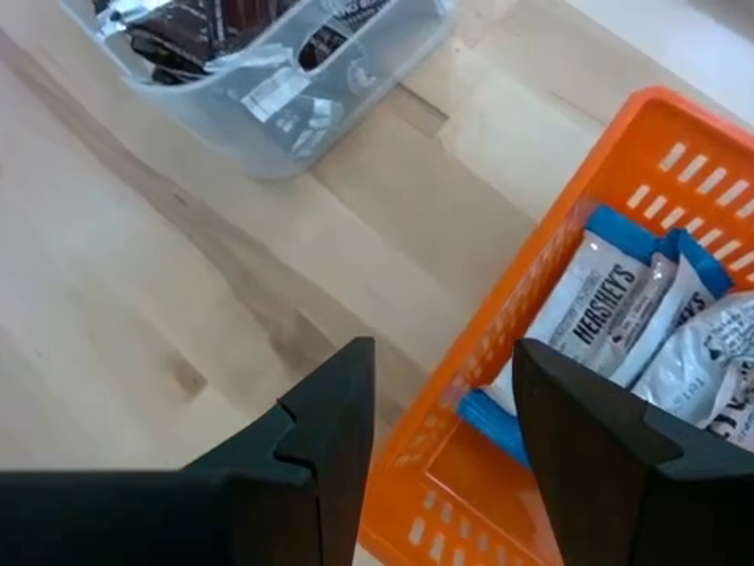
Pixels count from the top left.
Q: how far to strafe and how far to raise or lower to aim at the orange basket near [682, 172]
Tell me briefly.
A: 7.7 cm right and 3.0 cm up, then it's aligned.
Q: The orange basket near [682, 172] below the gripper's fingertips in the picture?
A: No.
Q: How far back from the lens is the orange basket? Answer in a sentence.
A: The depth is 16.4 cm.
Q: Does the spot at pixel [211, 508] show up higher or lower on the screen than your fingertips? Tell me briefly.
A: The spot at pixel [211, 508] is lower in the photo.
